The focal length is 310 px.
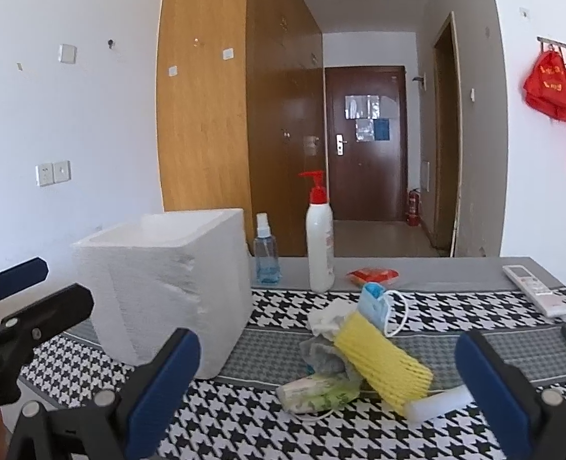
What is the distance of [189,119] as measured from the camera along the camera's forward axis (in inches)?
62.80

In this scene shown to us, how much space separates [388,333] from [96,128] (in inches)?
58.25

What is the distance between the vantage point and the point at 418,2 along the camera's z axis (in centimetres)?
230.0

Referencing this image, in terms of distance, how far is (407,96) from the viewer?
133.88 inches

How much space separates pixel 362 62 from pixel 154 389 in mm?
4141

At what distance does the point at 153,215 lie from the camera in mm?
452

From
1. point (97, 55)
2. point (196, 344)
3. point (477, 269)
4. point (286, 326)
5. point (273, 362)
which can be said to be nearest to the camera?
point (196, 344)

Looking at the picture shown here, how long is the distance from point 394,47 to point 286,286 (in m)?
3.906

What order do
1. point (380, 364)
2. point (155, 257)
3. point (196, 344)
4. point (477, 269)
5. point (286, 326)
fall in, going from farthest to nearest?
1. point (477, 269)
2. point (286, 326)
3. point (155, 257)
4. point (380, 364)
5. point (196, 344)

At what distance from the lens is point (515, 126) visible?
1.042 metres

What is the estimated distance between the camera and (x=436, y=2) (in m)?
1.905

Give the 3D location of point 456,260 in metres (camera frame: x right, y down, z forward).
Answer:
(0.364, 0.062, 0.579)

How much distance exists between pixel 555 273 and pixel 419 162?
8.847 ft

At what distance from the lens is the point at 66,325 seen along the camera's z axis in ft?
0.382

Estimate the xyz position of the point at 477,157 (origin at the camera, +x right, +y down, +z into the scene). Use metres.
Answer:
(1.114, -0.436, 1.509)

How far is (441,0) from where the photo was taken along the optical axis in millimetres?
1765

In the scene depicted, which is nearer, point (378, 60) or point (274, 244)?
point (274, 244)

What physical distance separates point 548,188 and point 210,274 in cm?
151.8

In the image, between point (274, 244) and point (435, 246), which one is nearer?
point (274, 244)

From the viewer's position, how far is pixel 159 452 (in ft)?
0.699

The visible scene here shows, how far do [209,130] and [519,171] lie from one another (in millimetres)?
1559

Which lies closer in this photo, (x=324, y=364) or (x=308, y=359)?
(x=324, y=364)

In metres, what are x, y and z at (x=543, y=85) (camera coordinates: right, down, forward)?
(1.074, -0.648, 0.863)
